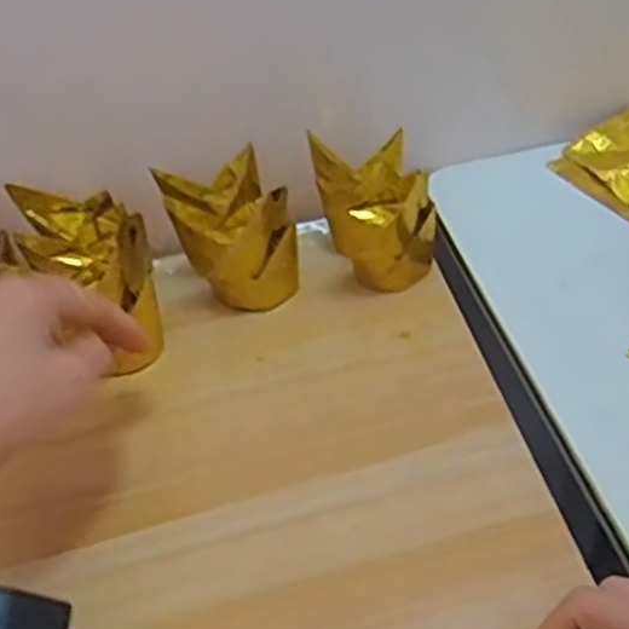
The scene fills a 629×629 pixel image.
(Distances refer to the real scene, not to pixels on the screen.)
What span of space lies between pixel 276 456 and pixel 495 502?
112 mm

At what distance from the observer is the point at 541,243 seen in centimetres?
50.6

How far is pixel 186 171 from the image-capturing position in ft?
1.877

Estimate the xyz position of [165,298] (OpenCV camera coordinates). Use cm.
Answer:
(-8.5, -0.7, 51.9)

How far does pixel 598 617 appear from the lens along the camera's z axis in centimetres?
28.3

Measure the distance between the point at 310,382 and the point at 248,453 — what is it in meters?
0.053

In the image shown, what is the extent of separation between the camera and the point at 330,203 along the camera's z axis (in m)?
0.470

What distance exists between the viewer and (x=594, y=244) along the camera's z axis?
19.60 inches

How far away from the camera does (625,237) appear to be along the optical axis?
1.630 feet

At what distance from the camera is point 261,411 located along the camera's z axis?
43.9 centimetres

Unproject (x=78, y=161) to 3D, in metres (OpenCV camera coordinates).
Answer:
(-0.141, -0.092, 0.565)

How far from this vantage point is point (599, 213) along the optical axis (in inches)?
20.31

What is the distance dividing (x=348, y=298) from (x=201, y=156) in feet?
0.484

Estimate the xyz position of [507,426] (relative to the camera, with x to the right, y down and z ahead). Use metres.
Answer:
(0.097, 0.056, 0.406)

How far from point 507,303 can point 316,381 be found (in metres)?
0.117

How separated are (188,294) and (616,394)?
257mm

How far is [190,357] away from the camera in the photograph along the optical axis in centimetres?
47.9
